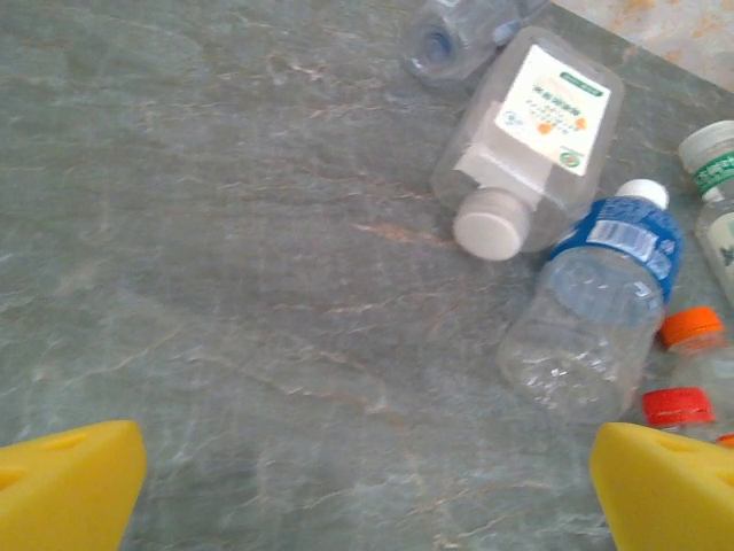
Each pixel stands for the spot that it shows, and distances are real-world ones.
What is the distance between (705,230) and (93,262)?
40.0 centimetres

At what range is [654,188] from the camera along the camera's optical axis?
0.912ft

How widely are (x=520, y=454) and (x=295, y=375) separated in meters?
0.125

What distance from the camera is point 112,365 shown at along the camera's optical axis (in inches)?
7.87

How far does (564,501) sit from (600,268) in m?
0.122

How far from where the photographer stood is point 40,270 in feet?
0.679

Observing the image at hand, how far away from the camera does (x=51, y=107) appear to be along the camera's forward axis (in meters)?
0.240

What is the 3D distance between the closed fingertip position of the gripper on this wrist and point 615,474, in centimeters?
4.8

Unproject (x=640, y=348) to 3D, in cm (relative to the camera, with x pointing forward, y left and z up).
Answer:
(21.3, -13.3, -3.4)

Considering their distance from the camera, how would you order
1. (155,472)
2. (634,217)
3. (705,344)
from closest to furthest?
(155,472)
(634,217)
(705,344)

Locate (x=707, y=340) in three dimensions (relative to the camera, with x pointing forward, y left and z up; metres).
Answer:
(0.266, -0.206, -0.038)

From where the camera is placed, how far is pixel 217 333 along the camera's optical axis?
21.8 centimetres

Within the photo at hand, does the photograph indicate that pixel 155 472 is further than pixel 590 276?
No

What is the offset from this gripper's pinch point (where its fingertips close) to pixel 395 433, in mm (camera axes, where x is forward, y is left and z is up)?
(129, -15, -43)

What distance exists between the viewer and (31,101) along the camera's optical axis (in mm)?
238

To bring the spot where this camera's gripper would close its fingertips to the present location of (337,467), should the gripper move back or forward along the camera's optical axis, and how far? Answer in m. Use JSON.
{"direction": "forward", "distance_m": 0.116}

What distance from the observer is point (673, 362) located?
290 millimetres

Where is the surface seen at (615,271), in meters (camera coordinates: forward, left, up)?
(0.227, -0.128, 0.003)

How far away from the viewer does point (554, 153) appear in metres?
0.258

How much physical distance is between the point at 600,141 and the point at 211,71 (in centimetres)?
24.2

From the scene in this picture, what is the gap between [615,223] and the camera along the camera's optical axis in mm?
241

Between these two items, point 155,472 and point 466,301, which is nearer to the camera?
point 155,472

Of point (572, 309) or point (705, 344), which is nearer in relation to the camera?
point (572, 309)

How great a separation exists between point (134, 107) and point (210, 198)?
0.071 metres

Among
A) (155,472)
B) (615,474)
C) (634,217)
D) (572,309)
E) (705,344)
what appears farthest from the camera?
(705,344)

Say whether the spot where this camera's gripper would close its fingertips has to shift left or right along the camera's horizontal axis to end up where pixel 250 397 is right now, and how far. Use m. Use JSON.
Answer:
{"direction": "left", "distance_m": 0.053}

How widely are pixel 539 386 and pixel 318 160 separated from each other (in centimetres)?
17.9
